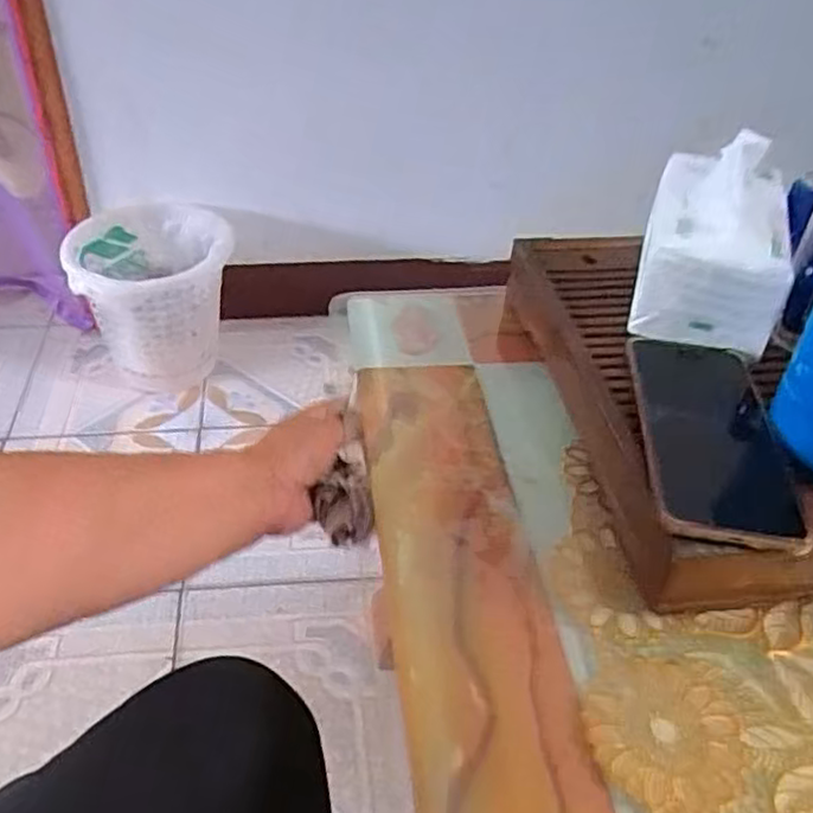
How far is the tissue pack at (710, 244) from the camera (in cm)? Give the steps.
Endpoints: (747, 129), (747, 358)
Physical size: about 16.7 cm
Size in the image = 358 - 129 = 229 px
Focal length: about 750 px
Distance = focal length * physical size / size in the image = 750 * 16.7 / 229 = 54.7 cm
